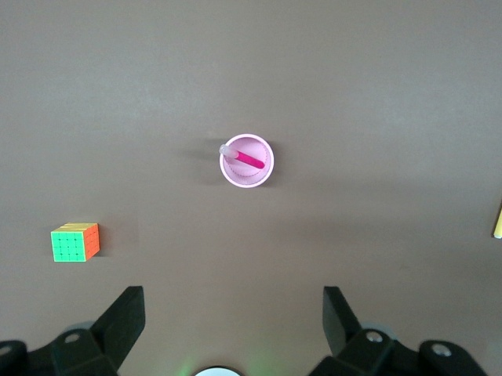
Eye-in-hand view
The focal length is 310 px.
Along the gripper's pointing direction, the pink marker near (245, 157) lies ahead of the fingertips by 15in.
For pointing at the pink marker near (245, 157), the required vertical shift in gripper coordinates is up.
